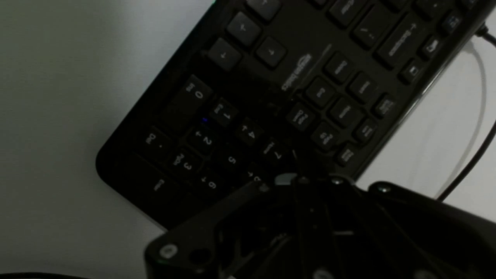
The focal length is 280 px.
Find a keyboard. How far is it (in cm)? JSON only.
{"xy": [291, 74], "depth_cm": 16.9}
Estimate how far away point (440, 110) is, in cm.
20.5
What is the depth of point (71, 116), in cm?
17.2
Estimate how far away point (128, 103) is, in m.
0.175
